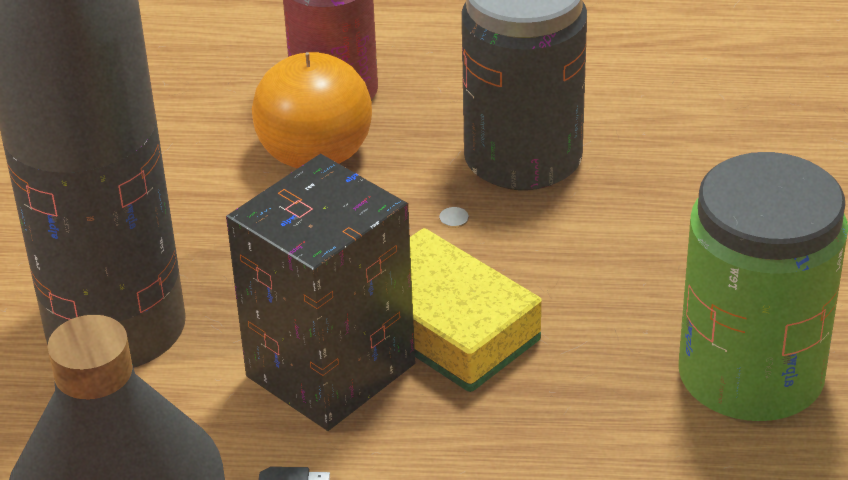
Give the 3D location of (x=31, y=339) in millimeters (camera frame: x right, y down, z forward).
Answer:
(-244, 62, 1175)

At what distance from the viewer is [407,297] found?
1.108 meters

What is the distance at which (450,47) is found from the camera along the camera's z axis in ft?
4.604

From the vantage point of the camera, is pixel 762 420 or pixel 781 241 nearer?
pixel 781 241

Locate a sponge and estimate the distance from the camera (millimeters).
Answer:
[467, 313], 1131 millimeters

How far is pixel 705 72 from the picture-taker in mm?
1370

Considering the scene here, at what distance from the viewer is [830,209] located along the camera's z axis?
1.030 m

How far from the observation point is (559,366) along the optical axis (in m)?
1.144

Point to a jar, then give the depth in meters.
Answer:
(762,285), 1.029 meters

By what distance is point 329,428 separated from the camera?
1106 millimetres

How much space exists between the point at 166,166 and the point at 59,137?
0.886 ft

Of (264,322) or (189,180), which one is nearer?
(264,322)

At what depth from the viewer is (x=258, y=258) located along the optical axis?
1.060 m

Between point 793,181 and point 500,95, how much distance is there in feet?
0.780

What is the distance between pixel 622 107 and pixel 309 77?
234mm

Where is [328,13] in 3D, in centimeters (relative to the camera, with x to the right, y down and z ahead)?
(-6.5, -15.3, 128.1)

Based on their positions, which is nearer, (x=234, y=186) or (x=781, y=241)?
(x=781, y=241)

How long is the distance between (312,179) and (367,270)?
6.4cm

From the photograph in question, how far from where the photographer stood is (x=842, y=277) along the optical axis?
1.197 metres
